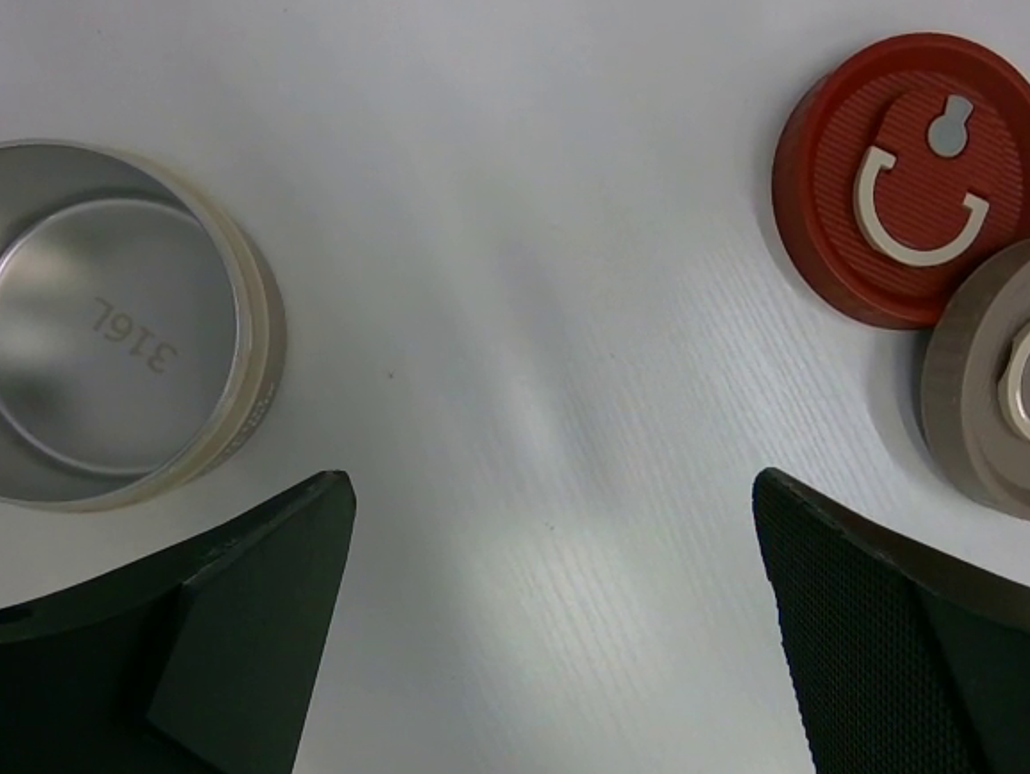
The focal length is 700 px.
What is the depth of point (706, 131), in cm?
28.1
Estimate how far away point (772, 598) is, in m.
0.285
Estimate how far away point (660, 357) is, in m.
0.279
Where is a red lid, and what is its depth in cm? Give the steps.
Pixel: (918, 164)
Opposite edges: (796, 265), (1029, 84)
Apparent size = √((1029 - 796)² + (265 - 84)²) = 295 px
Physical size ≈ 11.8 cm
Distance = focal length × physical size / apparent size = 700 × 11.8 / 295 = 28.0 cm
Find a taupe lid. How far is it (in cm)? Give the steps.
Pixel: (1014, 362)
Opposite edges: (1012, 247), (1012, 512)
Apparent size = 512 - 247 = 265 px
Physical size ≈ 10.4 cm
Distance = focal length × physical size / apparent size = 700 × 10.4 / 265 = 27.5 cm
